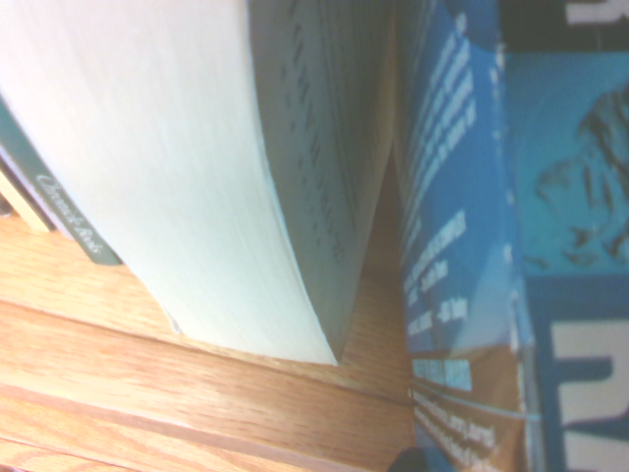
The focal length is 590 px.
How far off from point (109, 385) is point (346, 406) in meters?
0.062

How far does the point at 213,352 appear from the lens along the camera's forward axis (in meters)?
0.161

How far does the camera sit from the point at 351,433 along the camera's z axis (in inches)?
6.24

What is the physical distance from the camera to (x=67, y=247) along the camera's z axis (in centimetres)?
16.8

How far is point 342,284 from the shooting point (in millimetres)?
159

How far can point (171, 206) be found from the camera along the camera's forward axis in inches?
4.11

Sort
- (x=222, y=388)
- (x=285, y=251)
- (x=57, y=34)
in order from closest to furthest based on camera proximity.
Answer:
1. (x=57, y=34)
2. (x=285, y=251)
3. (x=222, y=388)

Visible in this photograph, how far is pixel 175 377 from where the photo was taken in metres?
0.156

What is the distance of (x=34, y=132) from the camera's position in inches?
3.64

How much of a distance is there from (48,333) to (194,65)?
10.8cm

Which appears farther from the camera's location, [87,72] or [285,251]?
[285,251]

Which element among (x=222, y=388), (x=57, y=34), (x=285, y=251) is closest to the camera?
(x=57, y=34)

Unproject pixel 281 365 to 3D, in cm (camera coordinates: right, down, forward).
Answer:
(-0.9, 3.7, 16.3)

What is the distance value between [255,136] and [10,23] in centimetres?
3.3

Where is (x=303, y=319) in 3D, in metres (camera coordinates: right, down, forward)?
(-0.003, 0.021, 0.138)

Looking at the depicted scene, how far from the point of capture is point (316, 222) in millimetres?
127

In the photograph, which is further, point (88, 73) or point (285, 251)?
point (285, 251)

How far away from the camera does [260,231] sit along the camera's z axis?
107 millimetres

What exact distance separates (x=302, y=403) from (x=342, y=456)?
17 mm

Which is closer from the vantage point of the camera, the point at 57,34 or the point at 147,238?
the point at 57,34

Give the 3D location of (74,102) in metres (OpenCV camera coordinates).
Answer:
(-0.034, -0.018, 0.085)

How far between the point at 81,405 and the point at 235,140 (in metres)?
0.097

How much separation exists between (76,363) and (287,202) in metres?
0.083
